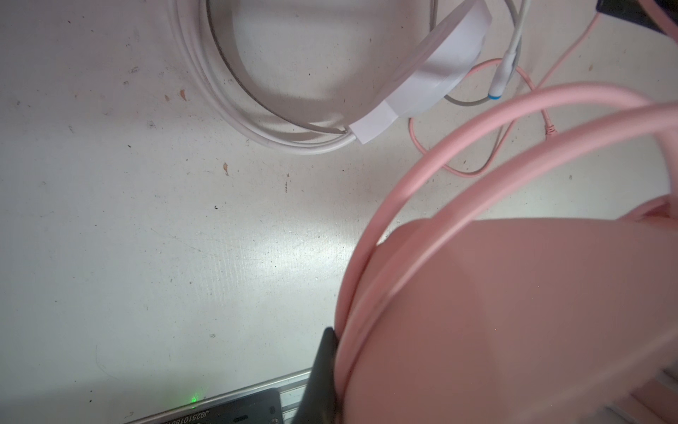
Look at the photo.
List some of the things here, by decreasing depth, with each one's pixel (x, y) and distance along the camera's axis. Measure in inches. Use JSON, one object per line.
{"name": "white cable", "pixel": [185, 25], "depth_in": 7.4}
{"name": "white plastic device", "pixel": [445, 56], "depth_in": 6.2}

